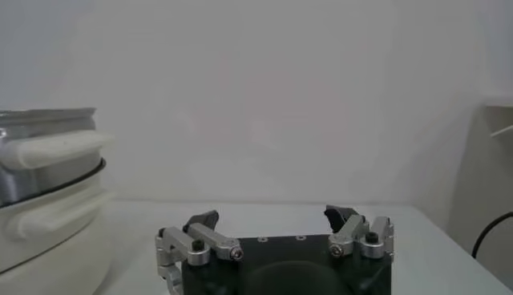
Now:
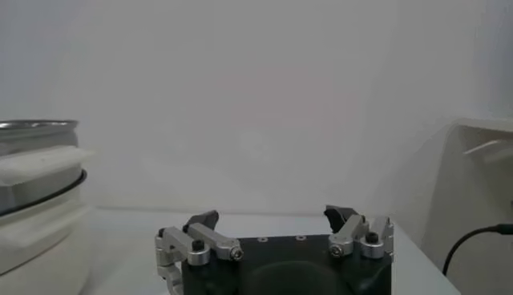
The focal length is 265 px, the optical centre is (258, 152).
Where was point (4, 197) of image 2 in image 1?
[28, 181]
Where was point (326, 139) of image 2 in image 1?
[344, 124]
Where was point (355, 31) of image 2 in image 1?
[374, 10]
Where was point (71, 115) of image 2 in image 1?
[84, 104]
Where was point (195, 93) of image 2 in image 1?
[208, 80]
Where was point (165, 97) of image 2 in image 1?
[178, 85]
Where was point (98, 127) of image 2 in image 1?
[112, 118]
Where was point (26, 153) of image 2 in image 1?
[47, 136]
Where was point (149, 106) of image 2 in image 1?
[162, 94]
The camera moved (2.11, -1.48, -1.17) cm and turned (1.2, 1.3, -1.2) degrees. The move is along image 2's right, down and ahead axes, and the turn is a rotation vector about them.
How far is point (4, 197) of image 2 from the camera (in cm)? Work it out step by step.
Same point in image 1: (28, 181)
Lens distortion: small
Without the rotation = (28, 181) rotated by (-1.2, -1.3, 1.2) degrees = (16, 182)
Shift in y = 182 − 197 = -15 px
Pixels from centre = 182 − 152 = 30 px
Depth = (focal length × move down − pixels from centre × move ahead) ÷ shift = (265 × (-1.48) − 30 × (-1.17)) ÷ (-15) = (-392.2 − (-35.1)) ÷ (-15) = -357.1 ÷ (-15) = 23.8 cm
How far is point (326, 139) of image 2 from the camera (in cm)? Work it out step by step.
Same point in image 1: (344, 124)
Lens distortion: small
Without the rotation = (344, 124) rotated by (-1.2, -1.3, 1.2) degrees = (338, 132)
Shift in x = 338 − 326 = 12 px
Pixels from centre = 338 − 258 = 80 px
Depth = (focal length × move right − pixels from centre × move ahead) ÷ shift = (265 × 2.11 − 80 × (-1.17)) ÷ 12 = (559.15 − (-93.6)) ÷ 12 = 652.75 ÷ 12 = 54.4 cm
